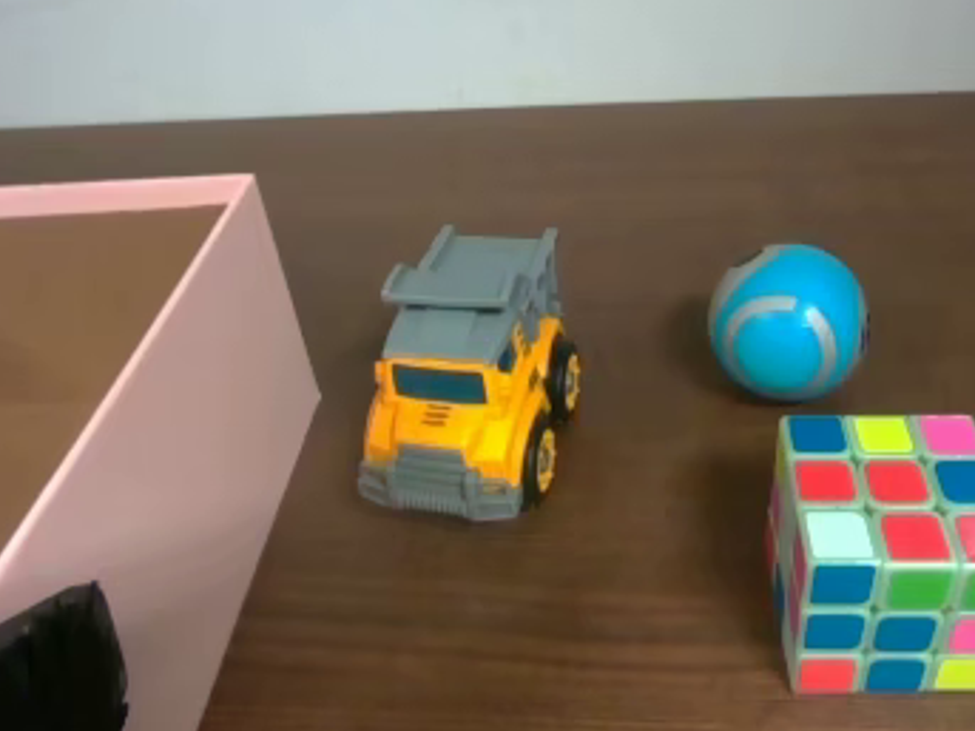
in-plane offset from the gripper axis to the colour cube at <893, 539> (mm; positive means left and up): (-83, -83)
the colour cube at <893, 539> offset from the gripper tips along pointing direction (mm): 117
